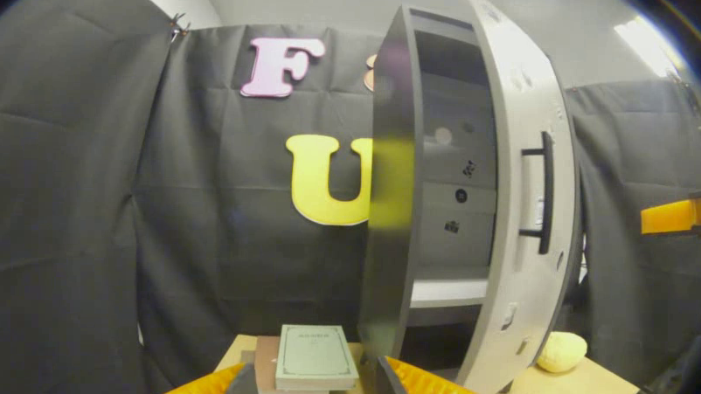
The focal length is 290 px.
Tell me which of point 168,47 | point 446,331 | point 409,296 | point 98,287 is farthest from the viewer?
point 168,47

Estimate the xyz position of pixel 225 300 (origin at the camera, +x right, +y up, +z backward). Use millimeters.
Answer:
(-416, -394, -808)

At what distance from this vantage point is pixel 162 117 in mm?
798

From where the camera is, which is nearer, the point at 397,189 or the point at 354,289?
the point at 397,189

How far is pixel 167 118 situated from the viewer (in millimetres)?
804

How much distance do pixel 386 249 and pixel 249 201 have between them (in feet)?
1.637

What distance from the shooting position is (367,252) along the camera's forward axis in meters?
0.753

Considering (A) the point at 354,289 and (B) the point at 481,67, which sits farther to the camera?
(A) the point at 354,289

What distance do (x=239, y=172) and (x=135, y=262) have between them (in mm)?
492

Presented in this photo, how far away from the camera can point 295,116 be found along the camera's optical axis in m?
0.942

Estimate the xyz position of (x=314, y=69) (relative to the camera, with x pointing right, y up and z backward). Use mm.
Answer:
(-125, 578, -992)

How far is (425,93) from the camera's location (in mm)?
789

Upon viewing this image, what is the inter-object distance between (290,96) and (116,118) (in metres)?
0.620

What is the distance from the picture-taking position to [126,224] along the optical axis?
0.668 m

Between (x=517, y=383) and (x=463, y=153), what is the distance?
0.828 metres

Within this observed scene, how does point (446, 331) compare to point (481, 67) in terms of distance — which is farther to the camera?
point (446, 331)

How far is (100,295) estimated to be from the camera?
50.1 centimetres

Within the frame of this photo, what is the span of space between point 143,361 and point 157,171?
77.3 centimetres

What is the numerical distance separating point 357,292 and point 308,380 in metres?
0.443

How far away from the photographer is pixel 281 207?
0.869 metres

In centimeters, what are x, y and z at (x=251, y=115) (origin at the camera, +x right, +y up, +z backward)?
(-33.9, 33.5, -90.4)

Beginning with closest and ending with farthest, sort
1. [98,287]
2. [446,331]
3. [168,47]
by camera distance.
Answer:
[98,287] < [446,331] < [168,47]

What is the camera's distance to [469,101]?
0.808 metres
